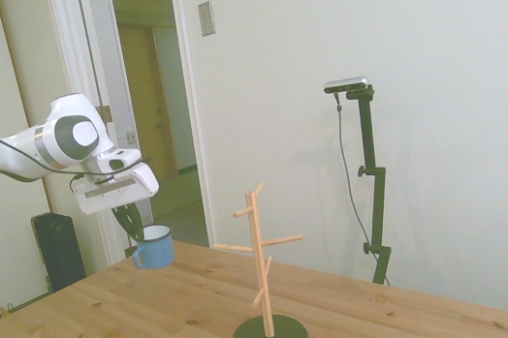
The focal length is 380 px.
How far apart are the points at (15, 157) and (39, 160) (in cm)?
4.9
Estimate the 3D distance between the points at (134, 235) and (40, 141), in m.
0.302
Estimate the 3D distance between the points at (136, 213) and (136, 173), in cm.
12.1
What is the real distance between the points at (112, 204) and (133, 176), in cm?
9.7
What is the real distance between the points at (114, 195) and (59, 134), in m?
0.199
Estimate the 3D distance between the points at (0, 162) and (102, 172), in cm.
18.6
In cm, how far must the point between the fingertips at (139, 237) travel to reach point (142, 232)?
1.5
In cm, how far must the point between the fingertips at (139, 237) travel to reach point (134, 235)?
1.5
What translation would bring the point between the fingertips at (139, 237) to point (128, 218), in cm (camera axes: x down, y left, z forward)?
-4.8, 1.7, -3.1
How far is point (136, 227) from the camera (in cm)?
88.1
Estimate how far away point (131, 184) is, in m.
0.828
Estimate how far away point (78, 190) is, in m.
0.870
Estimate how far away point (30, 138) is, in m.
0.712
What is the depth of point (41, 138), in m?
0.700
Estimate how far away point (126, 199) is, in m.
0.845
